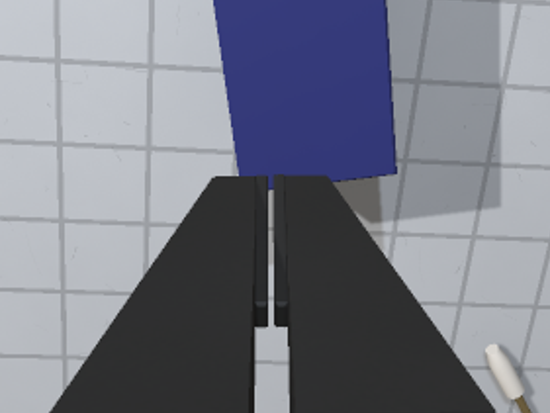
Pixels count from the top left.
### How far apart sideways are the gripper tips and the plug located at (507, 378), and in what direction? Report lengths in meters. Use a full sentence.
Measured sideways from the fingers, the position of the plug located at (507, 378) is 0.102 m right.

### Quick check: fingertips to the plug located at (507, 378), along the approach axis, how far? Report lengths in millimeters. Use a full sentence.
In the gripper's forward direction, the gap from the tips to the plug located at (507, 378) measures 127 mm.

